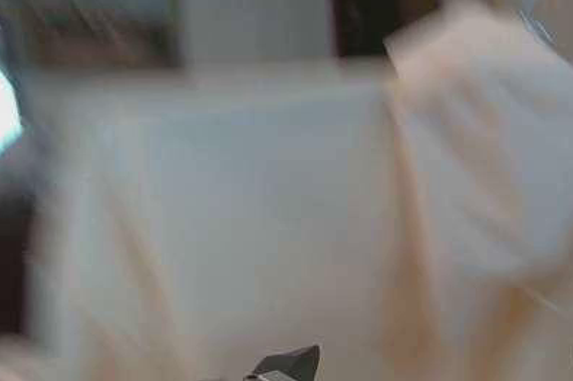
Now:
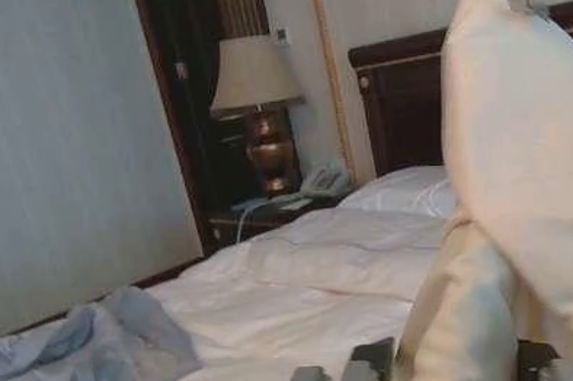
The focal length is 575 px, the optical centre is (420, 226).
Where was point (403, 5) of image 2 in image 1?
out of view
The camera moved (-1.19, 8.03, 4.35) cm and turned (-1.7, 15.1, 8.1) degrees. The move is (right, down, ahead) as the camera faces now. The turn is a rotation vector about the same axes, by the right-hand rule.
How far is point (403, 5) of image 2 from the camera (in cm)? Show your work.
Same point in image 1: out of view, so can't triangulate
Depth ≈ 228.0 cm
